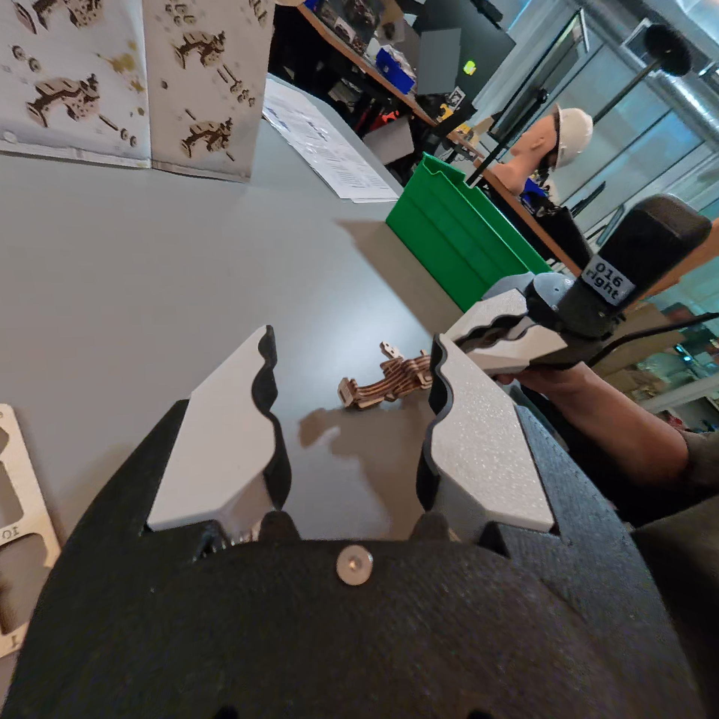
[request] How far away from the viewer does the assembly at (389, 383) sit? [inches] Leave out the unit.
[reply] 8.2
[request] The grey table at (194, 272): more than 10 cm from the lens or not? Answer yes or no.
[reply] Yes
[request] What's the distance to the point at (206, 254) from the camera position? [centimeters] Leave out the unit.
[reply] 21.6
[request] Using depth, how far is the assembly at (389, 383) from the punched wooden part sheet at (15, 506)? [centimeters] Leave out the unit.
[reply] 17.7
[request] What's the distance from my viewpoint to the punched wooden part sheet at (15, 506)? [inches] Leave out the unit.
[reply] 4.0
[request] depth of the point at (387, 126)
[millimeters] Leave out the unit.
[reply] 2751
